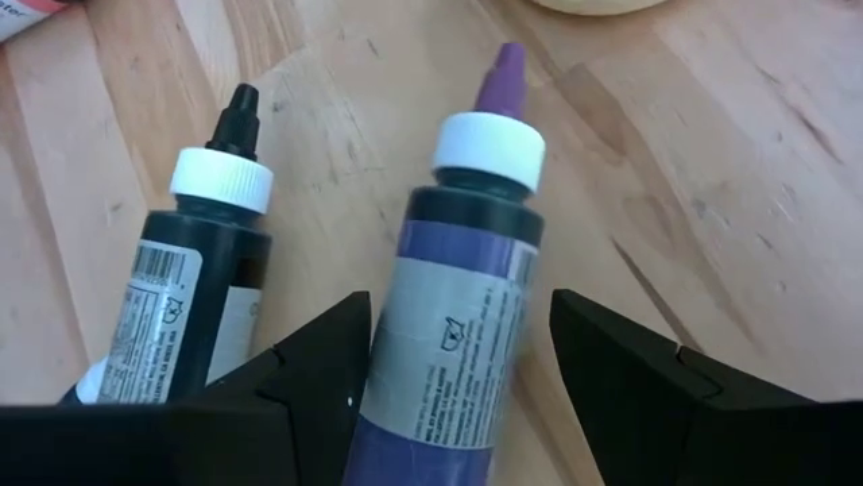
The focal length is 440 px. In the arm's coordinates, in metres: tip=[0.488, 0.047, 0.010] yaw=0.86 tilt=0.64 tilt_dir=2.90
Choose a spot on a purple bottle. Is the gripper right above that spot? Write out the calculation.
Purple bottle: at (452, 317)
Going straight down, the gripper lands at: (470, 315)
Offset right in the image: about 0.001 m
Offset up in the image: about -0.001 m
Image right, in the arm's axes = (cos(yaw), sin(yaw)) = (cos(0.86), sin(0.86)) = (0.652, 0.758)
Image up, in the arm's axes = (-sin(yaw), cos(yaw)) = (-0.758, 0.652)
Move = offset right * image right + offset up * image up = 0.001 * (0.652, 0.758) + (-0.001) * (-0.758, 0.652) = (0.001, 0.000) m
New position = tip + move = (0.488, 0.047) + (0.001, 0.000) = (0.489, 0.047) m
Distance to move = sqrt(0.001^2 + 0.000^2) = 0.001 m
Lined up (within 0.02 m)? 0.001 < 0.02, so yes
